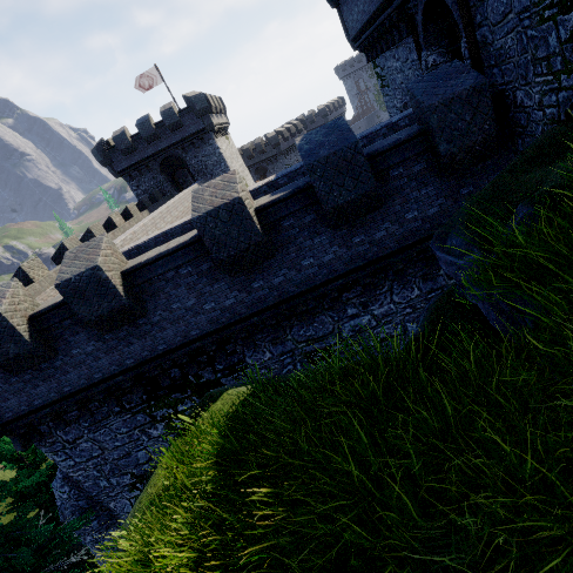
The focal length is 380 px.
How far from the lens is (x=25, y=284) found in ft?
63.0

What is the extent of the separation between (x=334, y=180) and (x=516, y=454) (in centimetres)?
724

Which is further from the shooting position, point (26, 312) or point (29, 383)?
point (29, 383)

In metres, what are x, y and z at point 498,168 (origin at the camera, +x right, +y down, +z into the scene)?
(5.36, -2.98, 9.04)

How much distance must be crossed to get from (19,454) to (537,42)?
3008 centimetres

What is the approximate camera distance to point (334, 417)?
3755 mm

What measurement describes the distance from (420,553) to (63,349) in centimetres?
1135

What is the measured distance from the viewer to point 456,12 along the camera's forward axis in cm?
882

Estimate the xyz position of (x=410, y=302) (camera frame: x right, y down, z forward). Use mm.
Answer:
(3814, 478, 11192)

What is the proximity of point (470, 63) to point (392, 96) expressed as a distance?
30.2 ft

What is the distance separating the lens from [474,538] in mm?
2559

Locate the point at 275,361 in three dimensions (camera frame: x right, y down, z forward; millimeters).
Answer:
(-312, 2384, 12115)

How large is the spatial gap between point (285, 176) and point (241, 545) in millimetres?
11396

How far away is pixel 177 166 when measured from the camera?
38.7 m

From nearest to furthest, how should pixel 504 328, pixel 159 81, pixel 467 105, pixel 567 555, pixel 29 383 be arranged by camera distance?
pixel 567 555
pixel 504 328
pixel 467 105
pixel 29 383
pixel 159 81

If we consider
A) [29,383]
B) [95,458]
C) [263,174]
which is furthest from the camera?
[263,174]

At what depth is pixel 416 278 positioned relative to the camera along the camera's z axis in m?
10.9

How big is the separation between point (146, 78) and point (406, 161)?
117 ft

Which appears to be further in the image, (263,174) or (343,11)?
(263,174)

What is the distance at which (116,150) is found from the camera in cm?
3677

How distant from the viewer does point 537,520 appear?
238 cm

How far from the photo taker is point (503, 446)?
8.41ft

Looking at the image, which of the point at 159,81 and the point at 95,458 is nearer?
the point at 95,458
